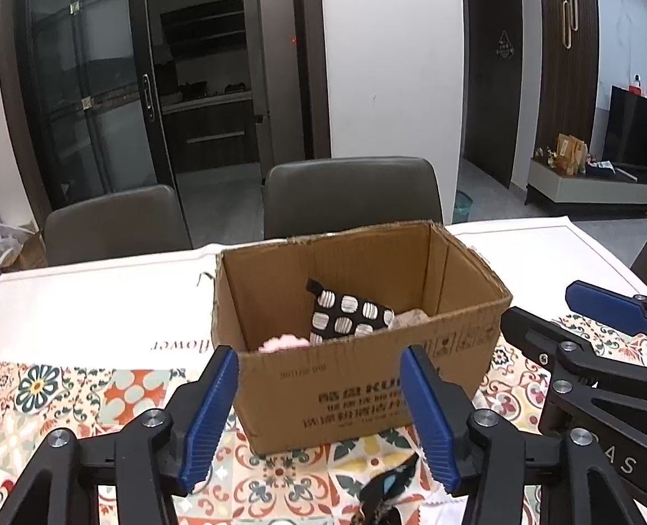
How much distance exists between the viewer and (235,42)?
2.768 meters

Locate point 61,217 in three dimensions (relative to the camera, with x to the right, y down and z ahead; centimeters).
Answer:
(-59.6, -10.4, 61.1)

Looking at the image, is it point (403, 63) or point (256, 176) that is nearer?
point (403, 63)

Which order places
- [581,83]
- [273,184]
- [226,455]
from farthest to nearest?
[581,83] → [273,184] → [226,455]

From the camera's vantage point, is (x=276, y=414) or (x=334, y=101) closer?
(x=276, y=414)

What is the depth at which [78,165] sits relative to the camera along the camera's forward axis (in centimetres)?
135.7

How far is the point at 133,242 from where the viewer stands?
651 mm

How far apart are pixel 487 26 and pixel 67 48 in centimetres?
331.1

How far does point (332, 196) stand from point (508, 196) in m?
2.478

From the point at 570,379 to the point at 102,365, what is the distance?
1.661ft

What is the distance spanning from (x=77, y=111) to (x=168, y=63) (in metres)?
2.176

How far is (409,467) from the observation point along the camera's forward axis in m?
0.245

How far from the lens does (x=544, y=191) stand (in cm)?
212.9

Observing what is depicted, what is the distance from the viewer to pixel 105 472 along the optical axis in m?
0.060

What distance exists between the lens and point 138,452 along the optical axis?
62 mm

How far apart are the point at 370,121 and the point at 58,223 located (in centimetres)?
117.8

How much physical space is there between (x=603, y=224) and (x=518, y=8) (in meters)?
1.893

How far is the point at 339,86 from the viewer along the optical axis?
1.232 metres

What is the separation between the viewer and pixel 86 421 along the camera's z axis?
31.3 cm

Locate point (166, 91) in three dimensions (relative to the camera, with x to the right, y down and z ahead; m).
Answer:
(-1.637, -1.794, 3.001)

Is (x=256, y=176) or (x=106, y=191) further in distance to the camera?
(x=256, y=176)

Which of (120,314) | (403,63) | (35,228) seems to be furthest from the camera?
(35,228)

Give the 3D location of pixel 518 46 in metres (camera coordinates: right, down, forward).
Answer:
(1.610, -1.774, 2.062)
